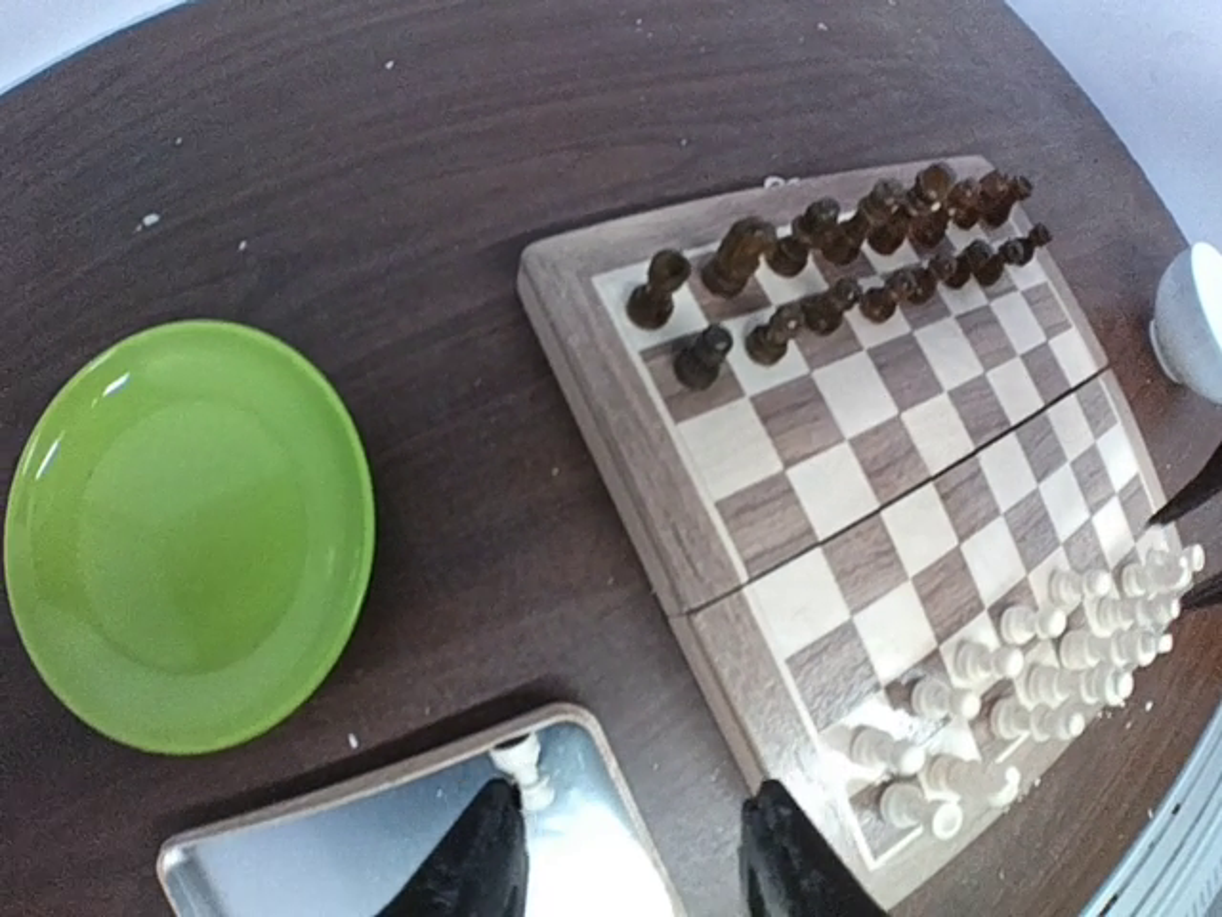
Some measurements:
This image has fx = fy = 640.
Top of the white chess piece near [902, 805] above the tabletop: 5.6 cm
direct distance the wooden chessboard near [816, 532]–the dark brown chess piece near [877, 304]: 10.0 cm
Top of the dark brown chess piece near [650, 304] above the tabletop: 5.6 cm
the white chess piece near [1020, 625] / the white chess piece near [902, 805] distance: 8.8 cm
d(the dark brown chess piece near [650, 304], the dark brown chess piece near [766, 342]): 4.4 cm
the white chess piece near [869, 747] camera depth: 20.4 cm
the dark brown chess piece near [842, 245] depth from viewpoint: 24.7 cm
